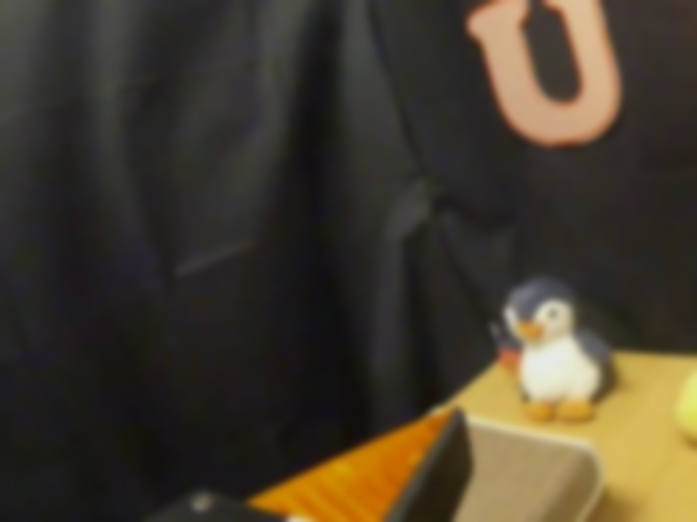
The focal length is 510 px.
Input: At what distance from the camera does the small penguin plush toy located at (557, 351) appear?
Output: Somewhere near 64.8 cm.
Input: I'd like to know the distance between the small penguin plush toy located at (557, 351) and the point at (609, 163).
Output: roughly 37.8 cm
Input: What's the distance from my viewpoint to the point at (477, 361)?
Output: I'd say 119.1 cm.
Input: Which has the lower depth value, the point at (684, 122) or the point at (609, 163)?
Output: I'd say the point at (684, 122).
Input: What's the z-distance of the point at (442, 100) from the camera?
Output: About 103.9 cm from the camera.
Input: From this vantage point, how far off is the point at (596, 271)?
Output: Depth: 87.6 cm.
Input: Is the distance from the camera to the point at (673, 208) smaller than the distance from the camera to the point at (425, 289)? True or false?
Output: True.
